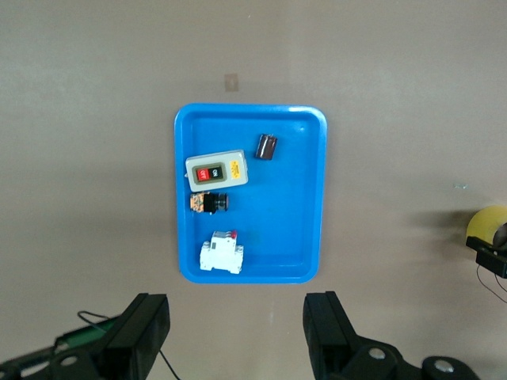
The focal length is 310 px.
If the tape stays put, which way does the blue tray @ (275, 210) go to reach it, right or left? -> right
Is the blue tray @ (275, 210) slimmer than 70 cm? -> Yes.
